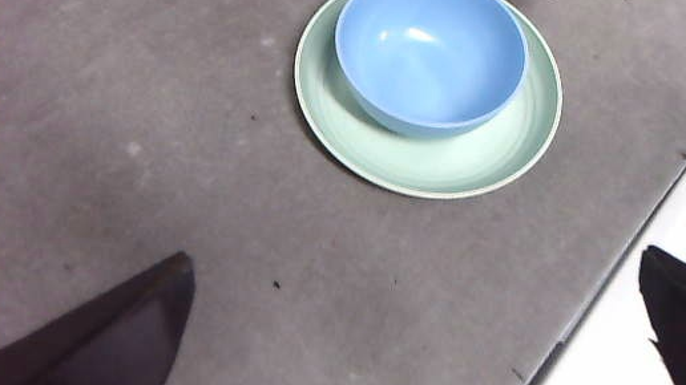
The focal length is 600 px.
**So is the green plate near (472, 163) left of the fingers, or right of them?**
Right, I think.

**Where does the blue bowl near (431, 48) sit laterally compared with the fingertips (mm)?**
Estimate: 8 millimetres right.

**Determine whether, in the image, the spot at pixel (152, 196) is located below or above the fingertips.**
In the image, the spot at pixel (152, 196) is above the fingertips.

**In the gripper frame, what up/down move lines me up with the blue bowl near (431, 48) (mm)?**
The up/down move of the end effector in its own frame that lines it up with the blue bowl near (431, 48) is 41 millimetres down.

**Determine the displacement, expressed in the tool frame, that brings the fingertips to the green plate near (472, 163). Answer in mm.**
Move 37 millimetres right, 109 millimetres down and 290 millimetres forward.

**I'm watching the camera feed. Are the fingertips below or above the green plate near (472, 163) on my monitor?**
In the picture, the fingertips are below the green plate near (472, 163).

